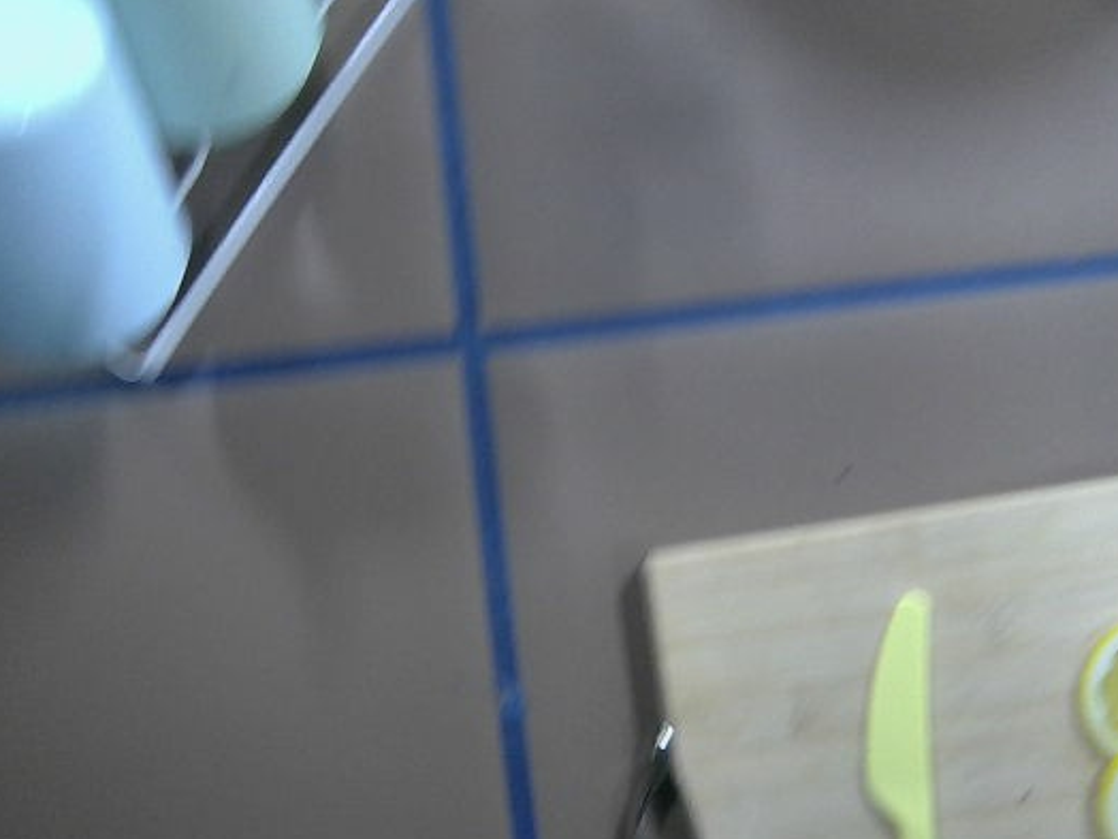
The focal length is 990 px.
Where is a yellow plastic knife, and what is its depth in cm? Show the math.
Position in the image: (901, 780)
Opposite edges: (869, 793), (933, 788)
Size in pixels = √((933 - 869)² + (793 - 788)²) = 64 px
Physical size ≈ 2.4 cm
Depth = focal length × physical size / size in pixels = 990 × 2.4 / 64 = 37.1 cm
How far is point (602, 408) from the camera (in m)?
0.385
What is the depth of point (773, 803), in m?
0.366
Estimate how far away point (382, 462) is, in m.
0.384
